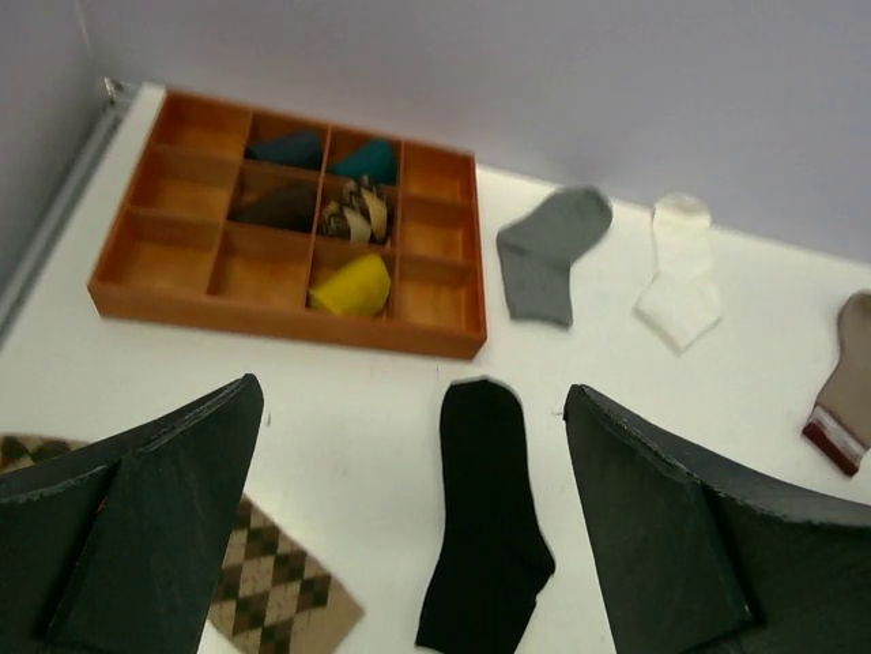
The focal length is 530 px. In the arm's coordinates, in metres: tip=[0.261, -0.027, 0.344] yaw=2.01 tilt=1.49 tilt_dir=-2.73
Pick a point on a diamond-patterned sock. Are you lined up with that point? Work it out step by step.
Diamond-patterned sock: at (279, 602)
Going straight down, the gripper lands at: (307, 580)
Error right in the image ≈ -0.018 m
Error up in the image ≈ -0.016 m
Image right, in the arm's axes = (cos(yaw), sin(yaw)) = (cos(2.01), sin(2.01)) = (-0.425, 0.905)
Image up, in the arm's axes = (-sin(yaw), cos(yaw)) = (-0.905, -0.425)
Move = error right × image right + error up × image up = -0.018 × (-0.425, 0.905) + (-0.016) × (-0.905, -0.425) = (0.022, -0.009) m
Target = tip + move = (0.261, -0.027) + (0.022, -0.009) = (0.283, -0.036) m
Length of the move = √(0.022² + (-0.009)²) = 0.024 m
Lined up (within 0.02 m)? 0.024 ≥ 0.02, so no
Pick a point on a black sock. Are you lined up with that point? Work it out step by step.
Black sock: at (494, 566)
Going straight down, the gripper lands at: (307, 580)
Error right in the image ≈ 0.154 m
Error up in the image ≈ 0.020 m
Image right, in the arm's axes = (cos(yaw), sin(yaw)) = (cos(2.01), sin(2.01)) = (-0.425, 0.905)
Image up, in the arm's axes = (-sin(yaw), cos(yaw)) = (-0.905, -0.425)
Move = error right × image right + error up × image up = 0.154 × (-0.425, 0.905) + 0.020 × (-0.905, -0.425) = (-0.084, 0.131) m
Target = tip + move = (0.261, -0.027) + (-0.084, 0.131) = (0.177, 0.104) m
Length of the move = √((-0.084)² + 0.131²) = 0.156 m
Lined up (within 0.02 m)? 0.156 ≥ 0.02, so no
